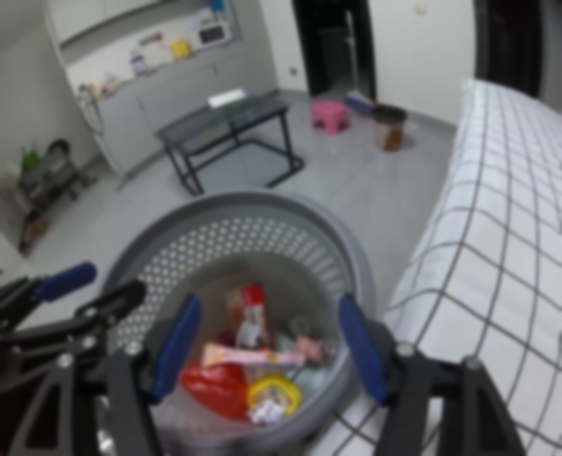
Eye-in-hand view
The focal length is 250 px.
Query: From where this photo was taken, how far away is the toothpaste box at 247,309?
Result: Roughly 12.7 inches
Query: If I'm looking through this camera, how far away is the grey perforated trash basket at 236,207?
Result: Roughly 11.2 inches
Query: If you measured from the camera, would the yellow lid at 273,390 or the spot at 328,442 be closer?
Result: The spot at 328,442
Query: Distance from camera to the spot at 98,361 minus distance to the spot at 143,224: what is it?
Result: Roughly -55.3 inches
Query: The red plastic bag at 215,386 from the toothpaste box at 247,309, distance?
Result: Roughly 4.5 inches
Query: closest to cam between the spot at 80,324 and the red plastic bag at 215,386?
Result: The spot at 80,324
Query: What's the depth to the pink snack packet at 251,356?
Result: Roughly 11.6 inches
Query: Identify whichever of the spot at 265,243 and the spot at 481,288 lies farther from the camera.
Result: The spot at 265,243
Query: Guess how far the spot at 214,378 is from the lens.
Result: Roughly 10.4 inches
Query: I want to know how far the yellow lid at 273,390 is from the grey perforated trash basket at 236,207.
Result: Roughly 9.6 inches
